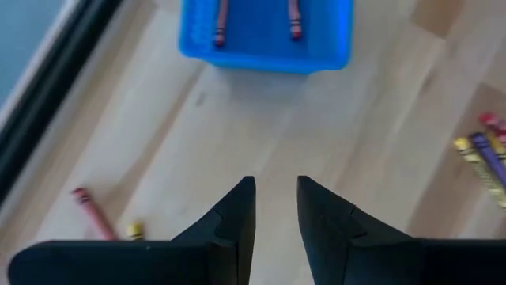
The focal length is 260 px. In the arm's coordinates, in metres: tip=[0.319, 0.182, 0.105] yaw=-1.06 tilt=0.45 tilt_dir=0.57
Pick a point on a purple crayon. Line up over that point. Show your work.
Purple crayon: at (480, 142)
Where the gripper would land: (270, 179)
Offset right in the image ≈ 0.185 m
Offset up in the image ≈ 0.032 m
Image right, in the arm's axes = (cos(yaw), sin(yaw)) = (cos(-1.06), sin(-1.06)) = (0.489, -0.872)
Image up, in the arm's axes = (-sin(yaw), cos(yaw)) = (0.872, 0.489)
Move = offset right · image right + offset up · image up = 0.185 · (0.489, -0.872) + 0.032 · (0.872, 0.489) = (0.118, -0.146) m
Goal = tip + move = (0.319, 0.182) + (0.118, -0.146) = (0.437, 0.036) m
Length of the move = √(0.118² + (-0.146)²) = 0.188 m
Lined up to begin with (within 0.02 m)? 0.188 ≥ 0.02, so no
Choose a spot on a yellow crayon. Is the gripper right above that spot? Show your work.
Yellow crayon: at (462, 145)
Where the gripper would land: (270, 179)
Offset right in the image ≈ 0.171 m
Offset up in the image ≈ 0.029 m
Image right, in the arm's axes = (cos(yaw), sin(yaw)) = (cos(-1.06), sin(-1.06)) = (0.489, -0.872)
Image up, in the arm's axes = (-sin(yaw), cos(yaw)) = (0.872, 0.489)
Move = offset right · image right + offset up · image up = 0.171 · (0.489, -0.872) + 0.029 · (0.872, 0.489) = (0.109, -0.135) m
Goal = tip + move = (0.319, 0.182) + (0.109, -0.135) = (0.428, 0.047) m
Length of the move = √(0.109² + (-0.135)²) = 0.174 m
Lined up (within 0.02 m)? 0.174 ≥ 0.02, so no
